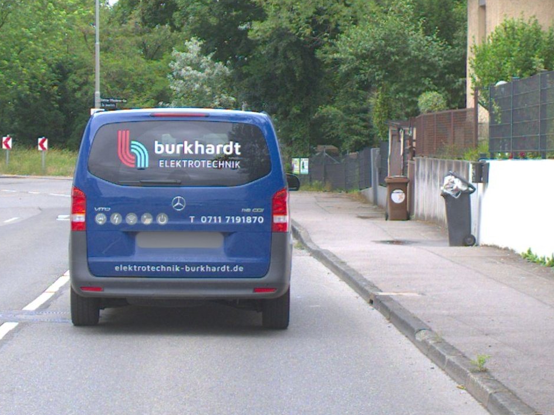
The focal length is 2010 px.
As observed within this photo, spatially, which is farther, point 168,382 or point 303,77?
point 303,77

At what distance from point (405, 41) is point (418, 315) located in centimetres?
2891

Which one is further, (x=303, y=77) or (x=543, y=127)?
(x=303, y=77)

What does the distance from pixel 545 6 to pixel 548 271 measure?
1548cm

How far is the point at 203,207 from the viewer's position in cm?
1588

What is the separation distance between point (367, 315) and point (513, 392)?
6886mm

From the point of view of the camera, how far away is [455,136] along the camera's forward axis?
38.0 metres

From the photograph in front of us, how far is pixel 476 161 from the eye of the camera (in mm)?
34151

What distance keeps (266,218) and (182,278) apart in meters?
0.81

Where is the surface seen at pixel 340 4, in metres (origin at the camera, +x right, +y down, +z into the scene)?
(1.60, -5.12, 51.12)

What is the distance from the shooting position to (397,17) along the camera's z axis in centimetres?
4791

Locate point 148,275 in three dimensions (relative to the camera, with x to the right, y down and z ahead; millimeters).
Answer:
(-1017, 535, 15945)

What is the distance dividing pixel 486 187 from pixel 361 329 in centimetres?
1419

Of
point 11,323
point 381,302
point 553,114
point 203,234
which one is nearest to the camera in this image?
point 203,234

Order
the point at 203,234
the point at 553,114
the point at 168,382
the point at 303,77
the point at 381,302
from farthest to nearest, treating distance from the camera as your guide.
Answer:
the point at 303,77 > the point at 553,114 > the point at 381,302 > the point at 203,234 > the point at 168,382

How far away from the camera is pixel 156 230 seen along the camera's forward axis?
1592 centimetres

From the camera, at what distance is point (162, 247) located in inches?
619

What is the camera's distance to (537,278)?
74.5ft

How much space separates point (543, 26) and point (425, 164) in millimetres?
6797

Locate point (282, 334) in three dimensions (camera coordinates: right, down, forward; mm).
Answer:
(48, 1056, 16842)

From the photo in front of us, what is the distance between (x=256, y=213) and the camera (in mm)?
15944

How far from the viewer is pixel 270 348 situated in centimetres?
1574
